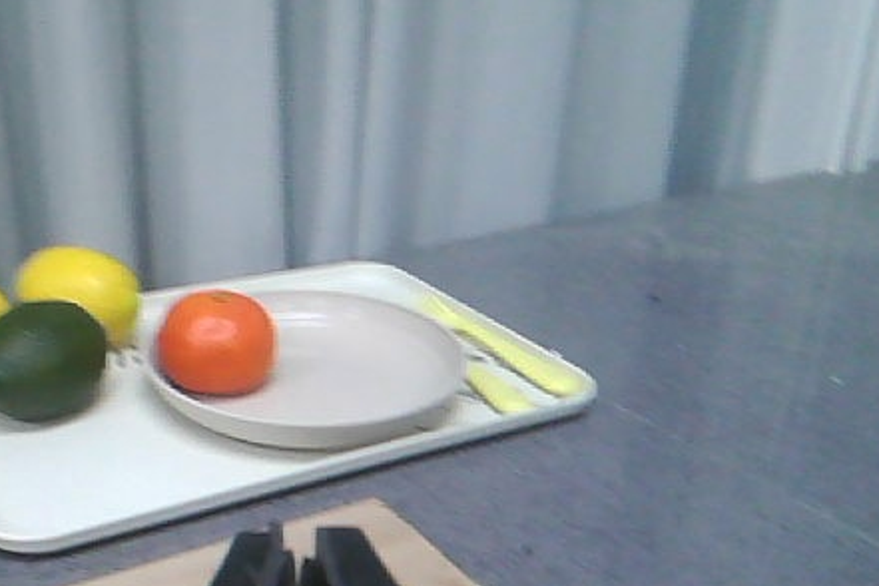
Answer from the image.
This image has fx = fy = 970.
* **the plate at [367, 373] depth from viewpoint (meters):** 0.630
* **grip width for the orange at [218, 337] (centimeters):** 6.9
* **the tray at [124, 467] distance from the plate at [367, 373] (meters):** 0.183
